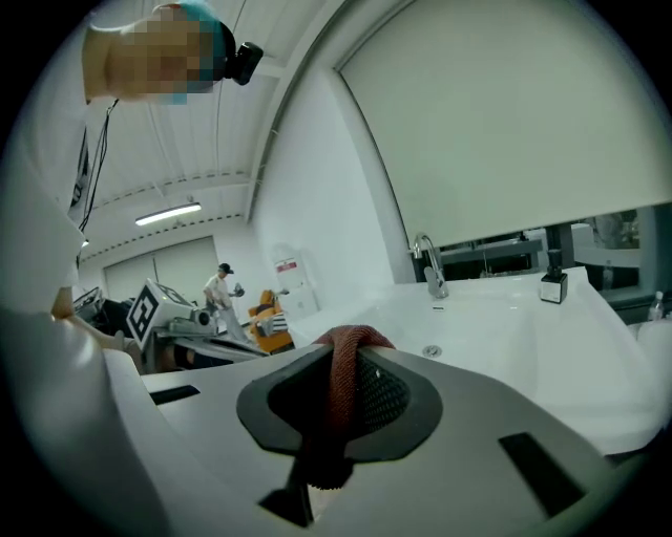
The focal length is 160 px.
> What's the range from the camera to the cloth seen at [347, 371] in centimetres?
The cloth seen at [347, 371] sits about 8 centimeters away.
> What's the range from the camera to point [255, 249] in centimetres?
Point [255, 249] sits about 379 centimeters away.
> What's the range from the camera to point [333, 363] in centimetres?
Point [333, 363] sits about 9 centimeters away.
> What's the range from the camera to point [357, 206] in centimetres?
Point [357, 206] sits about 92 centimeters away.
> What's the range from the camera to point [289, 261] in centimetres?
Point [289, 261] sits about 149 centimeters away.
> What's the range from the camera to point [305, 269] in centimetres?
Point [305, 269] sits about 164 centimeters away.
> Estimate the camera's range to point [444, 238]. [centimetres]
Approximately 69 centimeters.
